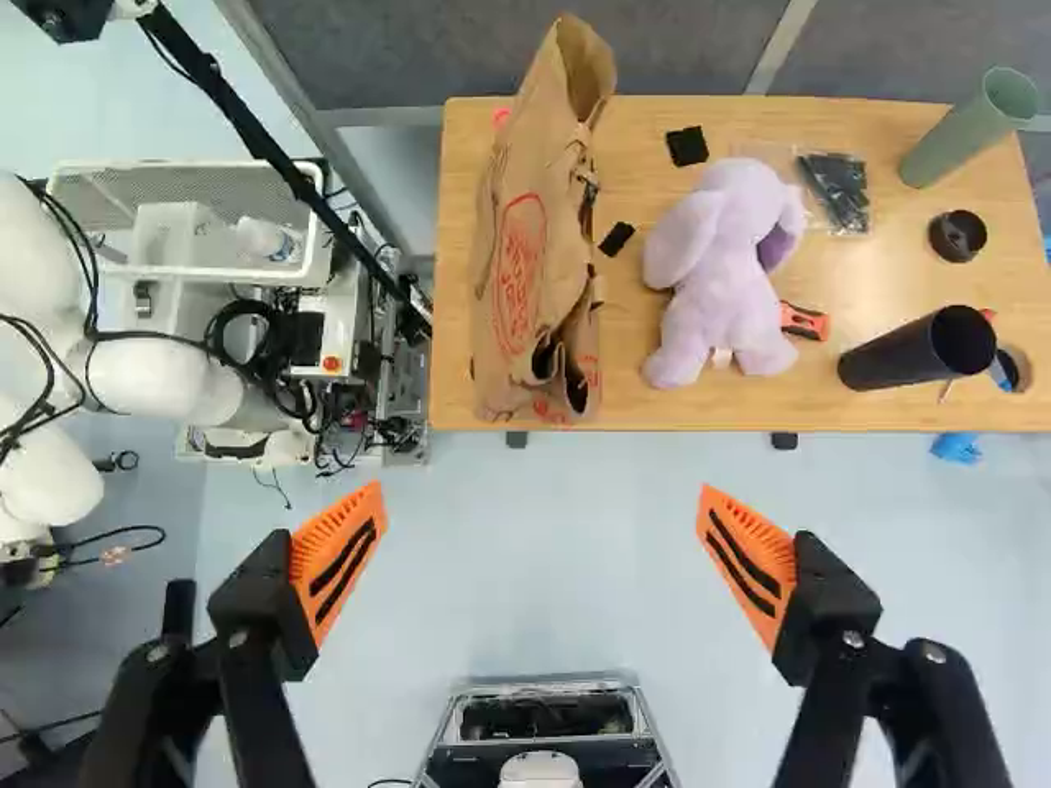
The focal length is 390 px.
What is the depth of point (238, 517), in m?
1.311
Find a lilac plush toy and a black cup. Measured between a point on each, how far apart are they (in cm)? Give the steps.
Lilac plush toy: pixel (723, 273), depth ≈ 51.5 cm
Black cup: pixel (905, 353), depth ≈ 48.9 cm
Offset across the image ≈ 24.8 cm
Depth offset = 51.5 - 48.9 = 2.6 cm
Distance = √(offset across the image² + depth offset²) = √(24.8² + 2.6²) = 24.9 cm
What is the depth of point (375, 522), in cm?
16.8
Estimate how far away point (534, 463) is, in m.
1.288
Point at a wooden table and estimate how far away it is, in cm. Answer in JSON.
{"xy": [633, 394], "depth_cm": 62.3}
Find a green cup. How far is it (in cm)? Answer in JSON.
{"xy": [971, 128], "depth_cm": 53.3}
